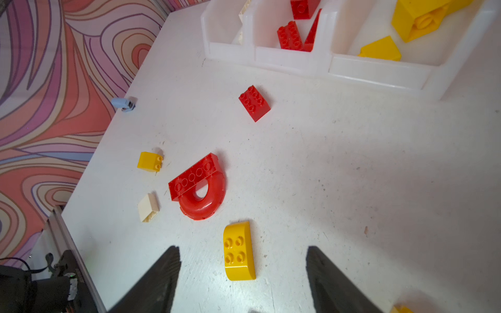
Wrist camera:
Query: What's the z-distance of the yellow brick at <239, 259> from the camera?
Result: 8.4in
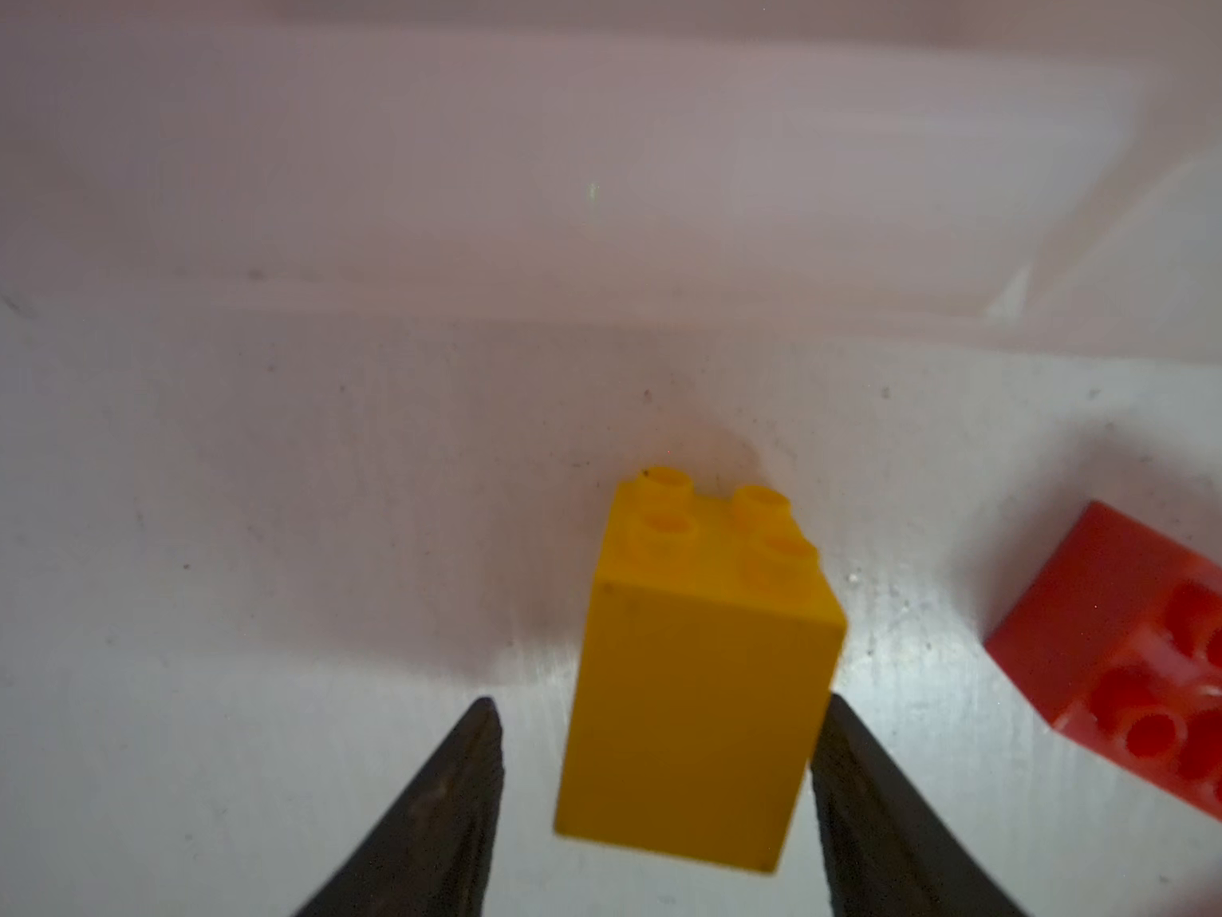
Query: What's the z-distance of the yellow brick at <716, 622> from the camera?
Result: 2.6in
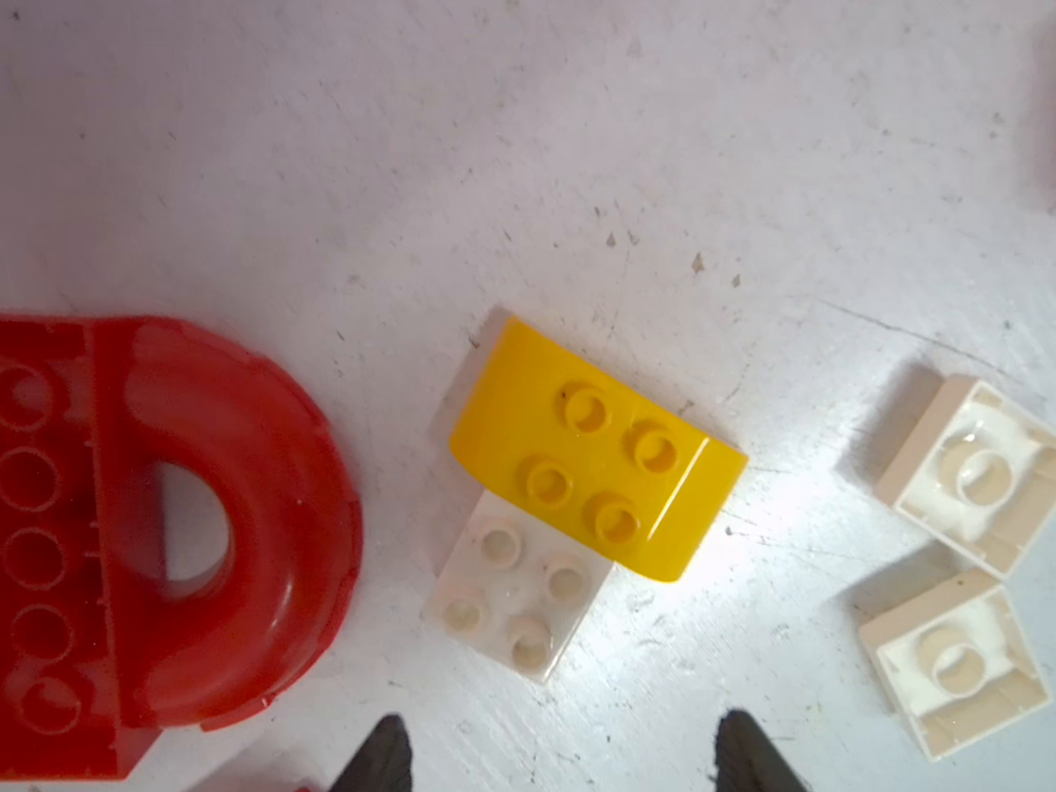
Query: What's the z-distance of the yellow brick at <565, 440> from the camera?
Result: 5.0in
